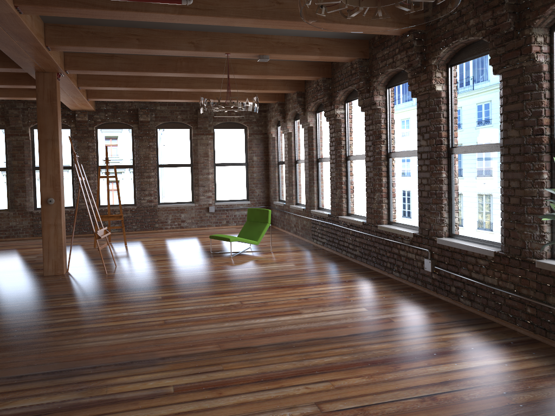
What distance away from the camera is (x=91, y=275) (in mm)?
7268

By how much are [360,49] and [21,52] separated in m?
4.52

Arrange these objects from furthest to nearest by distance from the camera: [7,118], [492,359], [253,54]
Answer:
[7,118], [253,54], [492,359]

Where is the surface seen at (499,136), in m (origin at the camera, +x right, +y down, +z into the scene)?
(2.23, -0.50, 4.82)

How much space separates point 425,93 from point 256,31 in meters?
2.38

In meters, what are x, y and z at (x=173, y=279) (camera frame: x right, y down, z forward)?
(-1.48, 1.34, 6.84)

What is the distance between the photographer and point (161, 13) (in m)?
4.82

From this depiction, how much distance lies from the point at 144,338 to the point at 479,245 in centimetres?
349

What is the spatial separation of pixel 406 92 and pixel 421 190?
57.5 inches

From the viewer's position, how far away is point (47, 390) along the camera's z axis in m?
3.42

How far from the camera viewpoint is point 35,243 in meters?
10.8

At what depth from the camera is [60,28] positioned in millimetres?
5907

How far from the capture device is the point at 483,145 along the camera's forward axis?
199 inches

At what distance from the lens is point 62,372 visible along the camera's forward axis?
12.2 ft

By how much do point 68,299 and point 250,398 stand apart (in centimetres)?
361

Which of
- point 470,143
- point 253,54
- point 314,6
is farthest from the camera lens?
point 253,54

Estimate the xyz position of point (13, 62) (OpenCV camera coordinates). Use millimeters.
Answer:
(-3903, -1822, 7092)

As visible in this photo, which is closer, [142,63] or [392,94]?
[392,94]

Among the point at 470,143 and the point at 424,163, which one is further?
the point at 424,163

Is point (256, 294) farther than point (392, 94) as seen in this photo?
No

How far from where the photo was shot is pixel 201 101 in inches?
251

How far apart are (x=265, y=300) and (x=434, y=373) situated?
2.45m

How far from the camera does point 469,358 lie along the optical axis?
3.79 m
